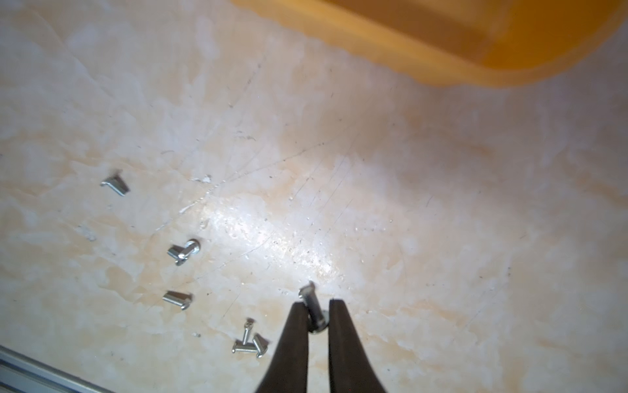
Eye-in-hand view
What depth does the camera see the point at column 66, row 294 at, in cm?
20.4 cm.
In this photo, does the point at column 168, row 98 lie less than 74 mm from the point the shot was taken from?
No.
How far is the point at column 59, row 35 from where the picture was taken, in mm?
156 mm.
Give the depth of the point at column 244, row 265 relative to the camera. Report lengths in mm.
192 mm.
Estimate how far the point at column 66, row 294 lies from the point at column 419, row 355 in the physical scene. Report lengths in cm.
33.4 cm.
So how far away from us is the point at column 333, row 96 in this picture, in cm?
15.9 cm.
